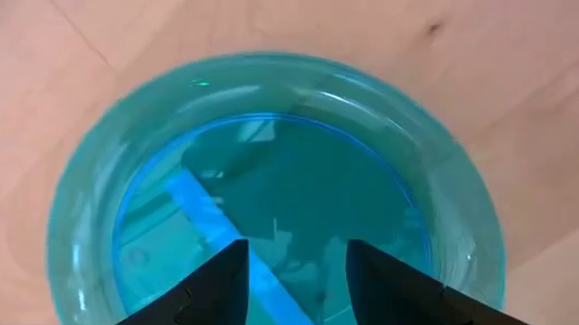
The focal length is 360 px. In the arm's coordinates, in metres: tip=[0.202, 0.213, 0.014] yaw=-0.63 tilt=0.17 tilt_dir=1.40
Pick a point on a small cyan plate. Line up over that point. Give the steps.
Small cyan plate: at (274, 185)
Going straight down, the gripper lands at: (298, 240)
Offset right in the picture ≈ -0.009 m
Offset up in the picture ≈ 0.021 m
Picture right, in the arm's axes = (cos(yaw), sin(yaw)) = (cos(-0.63), sin(-0.63)) = (0.808, -0.589)
Picture up, in the arm's axes = (-sin(yaw), cos(yaw)) = (0.589, 0.808)
Move = offset right × picture right + offset up × picture up = -0.009 × (0.808, -0.589) + 0.021 × (0.589, 0.808) = (0.005, 0.022) m
New position = tip + move = (0.202, 0.213) + (0.005, 0.022) = (0.207, 0.235) m
Distance to move = √(0.005² + 0.022²) = 0.023 m
Lined up before the move (within 0.02 m)? 0.023 ≥ 0.02, so no
